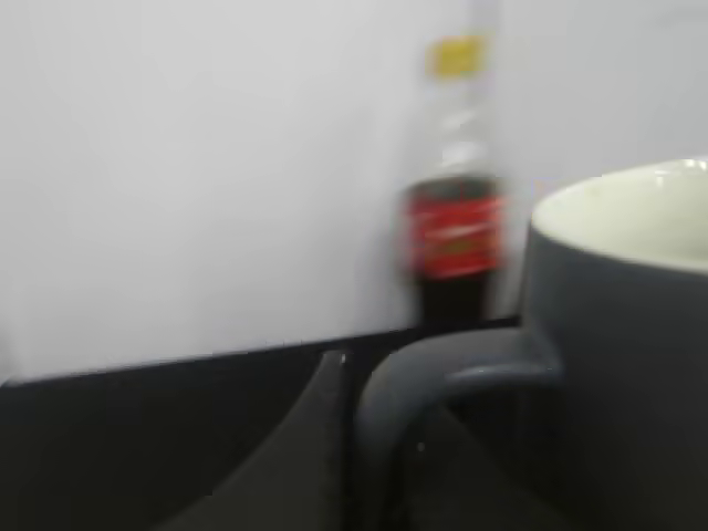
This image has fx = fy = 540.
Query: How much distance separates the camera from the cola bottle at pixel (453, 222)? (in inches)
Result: 11.7 inches
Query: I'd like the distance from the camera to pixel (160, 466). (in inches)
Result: 13.9 inches
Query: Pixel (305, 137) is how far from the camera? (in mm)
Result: 393 millimeters
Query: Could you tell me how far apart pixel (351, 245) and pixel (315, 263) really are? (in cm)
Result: 3.2 centimeters
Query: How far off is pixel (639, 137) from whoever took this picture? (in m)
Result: 0.413 meters
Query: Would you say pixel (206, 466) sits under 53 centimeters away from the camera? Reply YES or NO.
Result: YES
